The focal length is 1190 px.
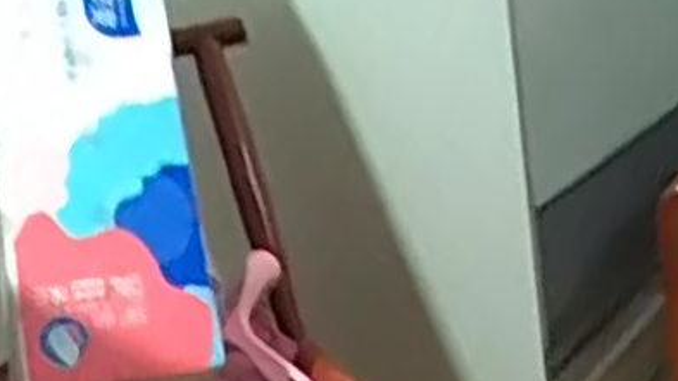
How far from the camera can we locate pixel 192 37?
4.250 ft

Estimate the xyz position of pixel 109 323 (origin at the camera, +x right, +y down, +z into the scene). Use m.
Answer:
(-0.200, 0.116, 1.047)

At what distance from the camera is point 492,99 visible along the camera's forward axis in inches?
47.80

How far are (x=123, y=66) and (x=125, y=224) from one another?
152mm

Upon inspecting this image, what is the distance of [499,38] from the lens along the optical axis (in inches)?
47.73

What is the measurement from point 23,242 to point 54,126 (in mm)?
110

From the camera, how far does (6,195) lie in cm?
107.1

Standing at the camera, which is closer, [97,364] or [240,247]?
[97,364]

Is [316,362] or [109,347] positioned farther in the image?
[316,362]

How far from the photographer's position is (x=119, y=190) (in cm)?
107.9

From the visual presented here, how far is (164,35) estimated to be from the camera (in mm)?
1126

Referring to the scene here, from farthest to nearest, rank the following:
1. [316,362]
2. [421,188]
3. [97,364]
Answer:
[421,188] > [316,362] > [97,364]

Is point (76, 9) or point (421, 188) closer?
point (76, 9)

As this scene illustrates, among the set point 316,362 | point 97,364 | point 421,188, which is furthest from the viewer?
point 421,188

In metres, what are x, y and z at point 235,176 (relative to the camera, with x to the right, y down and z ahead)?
(-0.112, -0.015, 1.290)

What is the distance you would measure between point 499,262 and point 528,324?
0.087 metres

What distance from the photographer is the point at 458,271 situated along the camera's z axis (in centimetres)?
142.5

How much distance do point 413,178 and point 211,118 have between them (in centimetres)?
25.4

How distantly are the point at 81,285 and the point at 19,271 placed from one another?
0.055 meters

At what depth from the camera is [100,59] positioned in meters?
1.114

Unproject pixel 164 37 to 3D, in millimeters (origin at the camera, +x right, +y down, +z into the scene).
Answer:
(-165, -145, 1123)

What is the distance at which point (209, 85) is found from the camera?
130.0 centimetres

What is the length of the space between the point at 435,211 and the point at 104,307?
46.4 cm
